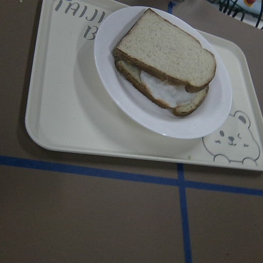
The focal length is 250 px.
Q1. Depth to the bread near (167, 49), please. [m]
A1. 0.368m

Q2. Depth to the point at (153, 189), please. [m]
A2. 0.327m

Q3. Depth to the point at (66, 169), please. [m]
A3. 0.293m

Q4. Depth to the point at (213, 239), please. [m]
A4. 0.333m

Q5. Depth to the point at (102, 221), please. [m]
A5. 0.287m

